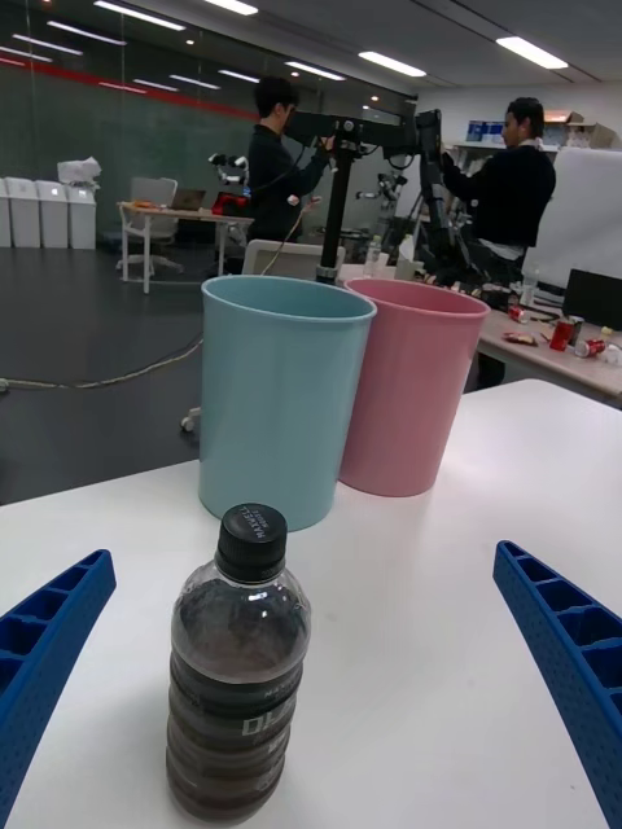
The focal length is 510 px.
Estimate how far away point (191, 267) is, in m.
5.732
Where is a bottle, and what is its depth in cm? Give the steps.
Position in the image: (239, 667)
Edge pixels: (169, 659), (302, 665)
Apparent size = √((302 - 169)² + (665 - 659)²) = 133 px
Actual size ≈ 6.3 cm
Depth = focal length · actual size / apparent size = 510 · 6.3 / 133 = 24.2 cm
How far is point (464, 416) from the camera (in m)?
0.842
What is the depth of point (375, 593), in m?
0.447
